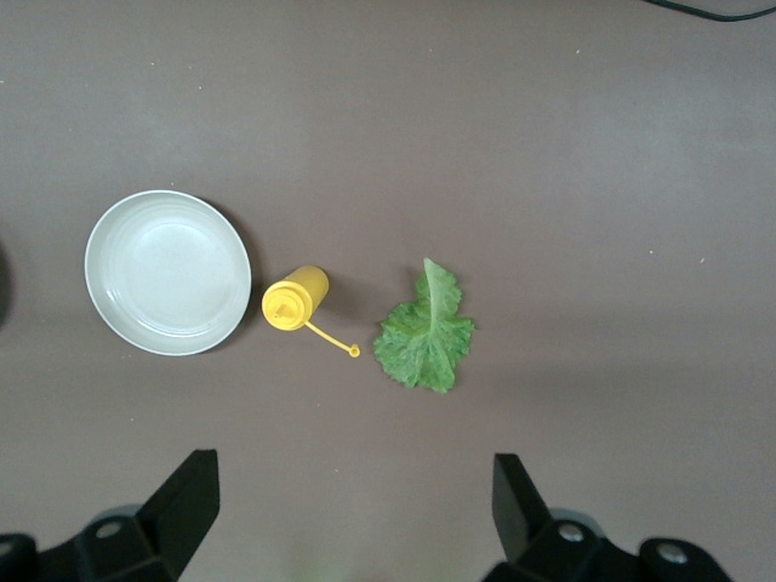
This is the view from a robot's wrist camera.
Is pulling the yellow squeeze bottle @ (289, 302) to the right in the photo a way to move it away from the green lettuce leaf @ (424, 340)?
=> No.
If the arm slides the green lettuce leaf @ (424, 340) to the right in the image, does that move it toward or away from the yellow squeeze bottle @ (289, 302)?
=> Away from.
